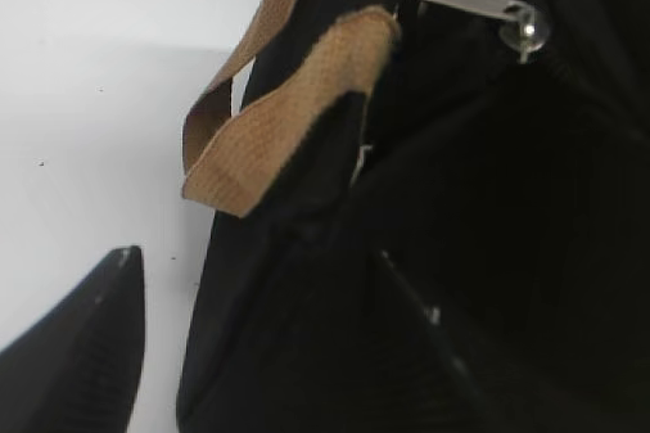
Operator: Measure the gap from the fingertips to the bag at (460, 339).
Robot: Right now, the bag at (460, 339) is 44 mm from the gripper tips.
